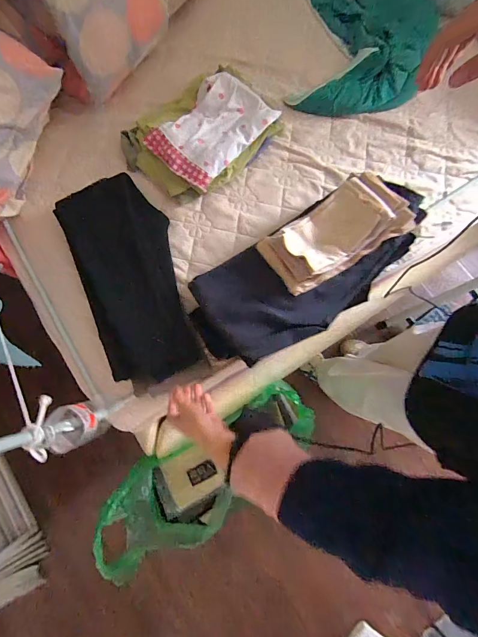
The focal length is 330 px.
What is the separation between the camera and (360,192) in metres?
0.623

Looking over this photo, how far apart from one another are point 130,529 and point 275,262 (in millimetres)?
736

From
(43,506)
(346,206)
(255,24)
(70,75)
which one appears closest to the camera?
(346,206)

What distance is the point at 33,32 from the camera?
62.4 centimetres

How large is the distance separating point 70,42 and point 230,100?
35.5 centimetres

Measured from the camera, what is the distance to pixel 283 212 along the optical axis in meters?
0.750

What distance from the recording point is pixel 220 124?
72.5 centimetres

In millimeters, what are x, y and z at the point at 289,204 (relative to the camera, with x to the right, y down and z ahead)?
(112, -261, 754)

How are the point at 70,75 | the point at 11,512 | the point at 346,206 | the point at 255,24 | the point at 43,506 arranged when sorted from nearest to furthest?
the point at 346,206
the point at 70,75
the point at 255,24
the point at 11,512
the point at 43,506

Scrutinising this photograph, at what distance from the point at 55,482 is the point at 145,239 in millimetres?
1111

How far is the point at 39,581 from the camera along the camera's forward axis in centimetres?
109.6

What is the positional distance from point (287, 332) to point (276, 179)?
374 mm

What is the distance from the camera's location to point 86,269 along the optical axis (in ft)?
2.198

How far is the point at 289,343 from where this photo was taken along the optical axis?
648 millimetres

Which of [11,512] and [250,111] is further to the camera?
[11,512]

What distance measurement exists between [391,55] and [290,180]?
0.382 meters

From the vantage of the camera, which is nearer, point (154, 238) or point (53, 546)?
point (154, 238)

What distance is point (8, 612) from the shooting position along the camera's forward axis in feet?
3.960

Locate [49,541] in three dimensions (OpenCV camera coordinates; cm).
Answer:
(-66.7, 77.6, 118.4)

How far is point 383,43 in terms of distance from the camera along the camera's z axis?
2.572 ft

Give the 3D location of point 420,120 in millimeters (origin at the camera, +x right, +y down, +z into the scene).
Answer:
(426, -471, 790)

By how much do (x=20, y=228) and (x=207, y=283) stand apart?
1.543 feet

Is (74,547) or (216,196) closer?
(216,196)
